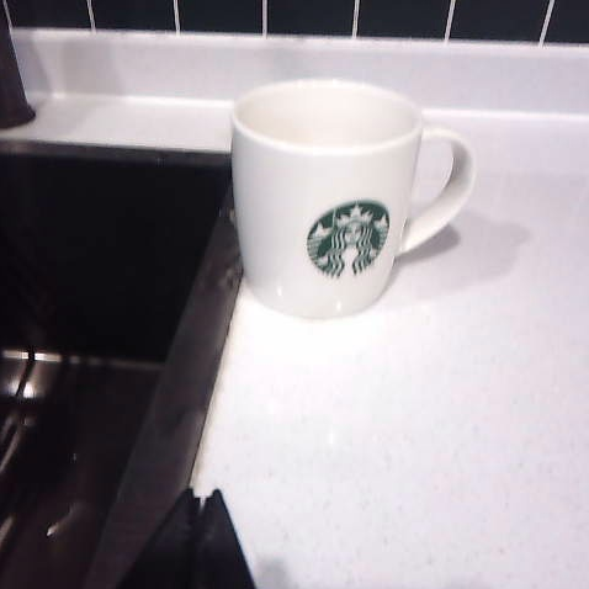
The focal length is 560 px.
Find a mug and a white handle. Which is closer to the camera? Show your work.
Mug: at (307, 163), depth ≈ 22.4 cm
White handle: at (419, 228), depth ≈ 30.3 cm
Depths: 22.4 < 30.3
Answer: mug
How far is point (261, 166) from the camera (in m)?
0.237
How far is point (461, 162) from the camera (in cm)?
28.4
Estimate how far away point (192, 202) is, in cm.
41.9
